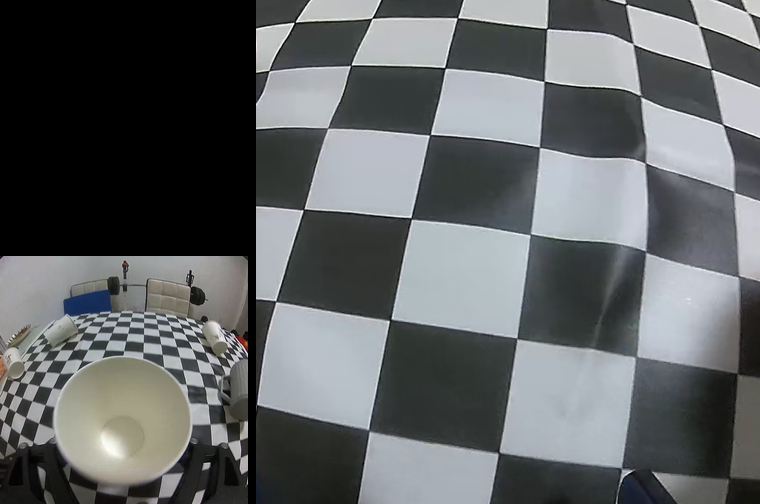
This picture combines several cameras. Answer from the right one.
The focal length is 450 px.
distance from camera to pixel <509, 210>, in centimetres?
~16.7 centimetres
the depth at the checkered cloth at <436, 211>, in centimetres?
~16.5 centimetres
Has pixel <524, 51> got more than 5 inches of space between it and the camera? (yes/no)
yes
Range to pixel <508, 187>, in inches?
~6.7 inches
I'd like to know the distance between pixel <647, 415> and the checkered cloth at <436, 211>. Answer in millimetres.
~105 millimetres
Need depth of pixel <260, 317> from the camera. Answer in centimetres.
~14.6 centimetres
